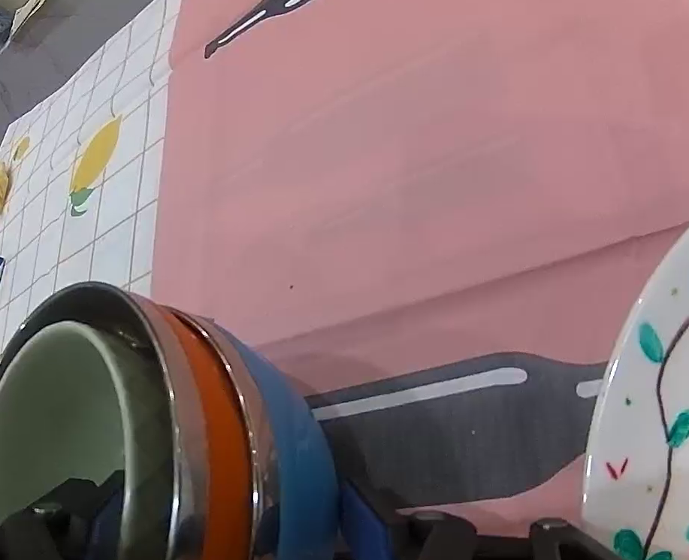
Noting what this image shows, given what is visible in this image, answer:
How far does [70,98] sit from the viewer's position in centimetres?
48.1

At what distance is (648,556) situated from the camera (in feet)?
0.34

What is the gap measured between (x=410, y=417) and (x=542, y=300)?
5.6cm

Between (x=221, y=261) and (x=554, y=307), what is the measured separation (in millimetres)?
155

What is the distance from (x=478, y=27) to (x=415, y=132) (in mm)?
56

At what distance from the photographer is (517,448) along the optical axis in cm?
15.4

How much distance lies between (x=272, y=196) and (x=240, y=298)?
0.05m

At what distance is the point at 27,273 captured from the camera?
40.4 centimetres

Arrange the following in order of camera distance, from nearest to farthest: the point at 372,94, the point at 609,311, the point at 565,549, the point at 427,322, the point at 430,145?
the point at 565,549 → the point at 609,311 → the point at 427,322 → the point at 430,145 → the point at 372,94

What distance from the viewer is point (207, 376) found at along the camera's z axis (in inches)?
4.59

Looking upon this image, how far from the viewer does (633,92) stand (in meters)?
0.17

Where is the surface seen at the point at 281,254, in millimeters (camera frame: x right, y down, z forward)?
(-26, -11, 236)

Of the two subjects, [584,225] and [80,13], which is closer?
[584,225]

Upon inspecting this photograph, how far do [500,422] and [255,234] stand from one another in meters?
0.14

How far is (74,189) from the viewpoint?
39.4 centimetres

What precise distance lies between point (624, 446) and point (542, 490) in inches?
1.55

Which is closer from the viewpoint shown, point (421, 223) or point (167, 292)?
point (421, 223)

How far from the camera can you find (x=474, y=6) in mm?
217

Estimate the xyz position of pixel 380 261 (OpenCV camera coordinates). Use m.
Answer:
(0.013, -0.007, 0.205)

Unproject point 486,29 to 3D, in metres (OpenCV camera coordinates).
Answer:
(0.061, -0.102, 0.210)

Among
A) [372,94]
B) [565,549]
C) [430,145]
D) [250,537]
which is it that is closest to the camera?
[565,549]

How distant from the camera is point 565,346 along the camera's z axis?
0.16 m

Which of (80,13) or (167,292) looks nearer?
(167,292)
